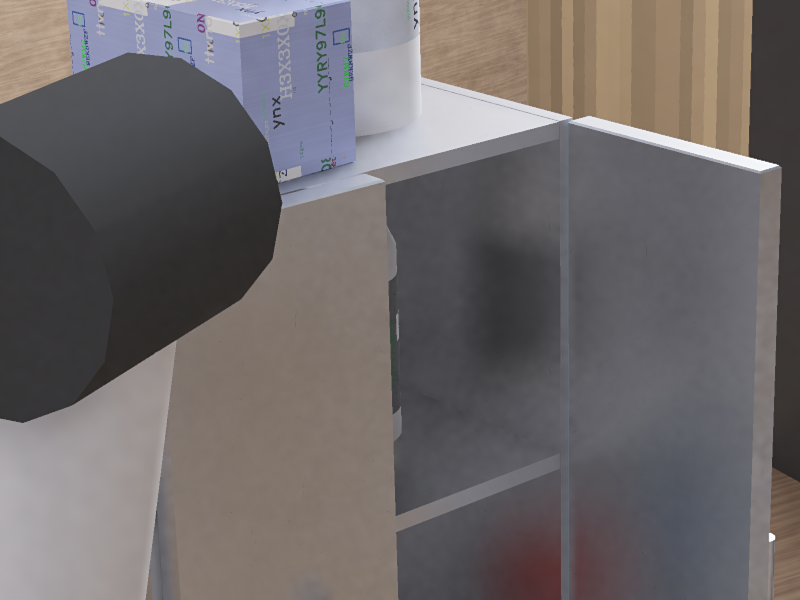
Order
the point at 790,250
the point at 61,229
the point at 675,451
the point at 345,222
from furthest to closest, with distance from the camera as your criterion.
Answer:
the point at 790,250
the point at 675,451
the point at 345,222
the point at 61,229

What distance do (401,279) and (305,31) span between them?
250 mm

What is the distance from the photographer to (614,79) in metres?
4.71

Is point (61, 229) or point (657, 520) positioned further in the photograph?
point (657, 520)

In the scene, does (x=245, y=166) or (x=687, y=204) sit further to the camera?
(x=687, y=204)

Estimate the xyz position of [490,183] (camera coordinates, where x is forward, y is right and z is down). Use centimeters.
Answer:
(109.7, 4.5, -5.8)

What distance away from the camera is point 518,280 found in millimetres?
1098

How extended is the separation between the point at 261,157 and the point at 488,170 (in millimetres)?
391

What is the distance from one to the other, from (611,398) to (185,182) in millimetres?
438

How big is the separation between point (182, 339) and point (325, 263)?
78 millimetres

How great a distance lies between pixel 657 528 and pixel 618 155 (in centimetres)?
18.6

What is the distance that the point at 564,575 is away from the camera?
3.706 feet

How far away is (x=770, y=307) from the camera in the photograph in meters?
0.99

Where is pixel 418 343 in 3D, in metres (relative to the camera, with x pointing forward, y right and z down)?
(1.176, 0.010, 0.023)

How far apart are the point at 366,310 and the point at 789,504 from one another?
963 millimetres

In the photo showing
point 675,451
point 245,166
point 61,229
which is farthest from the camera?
point 675,451

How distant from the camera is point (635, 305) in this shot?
104.2cm

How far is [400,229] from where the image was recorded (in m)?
1.16

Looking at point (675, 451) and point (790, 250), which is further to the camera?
point (790, 250)

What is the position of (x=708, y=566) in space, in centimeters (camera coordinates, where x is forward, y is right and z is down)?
(104.6, 14.7, 12.7)

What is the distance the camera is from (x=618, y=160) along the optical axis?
102.7 centimetres

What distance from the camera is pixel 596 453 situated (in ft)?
3.58

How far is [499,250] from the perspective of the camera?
1104 mm
